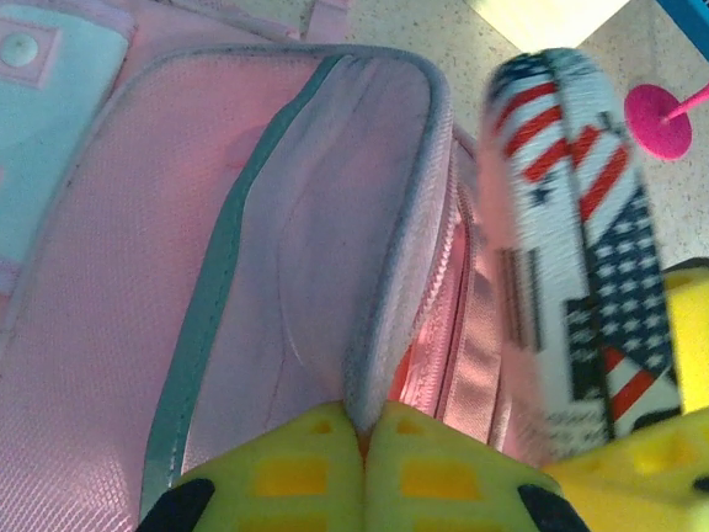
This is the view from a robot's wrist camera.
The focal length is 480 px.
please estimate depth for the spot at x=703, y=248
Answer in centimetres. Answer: The depth is 40.7 centimetres.
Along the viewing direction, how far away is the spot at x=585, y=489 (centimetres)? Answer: 9.6 centimetres or so.
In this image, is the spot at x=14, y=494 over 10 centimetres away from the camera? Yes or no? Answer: Yes
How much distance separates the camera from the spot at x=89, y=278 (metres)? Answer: Roughly 0.161 metres from the viewpoint.
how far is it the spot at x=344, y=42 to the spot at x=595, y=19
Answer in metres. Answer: Straight line: 0.191 metres.
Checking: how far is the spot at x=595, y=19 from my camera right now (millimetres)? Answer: It's roughly 354 millimetres from the lens.
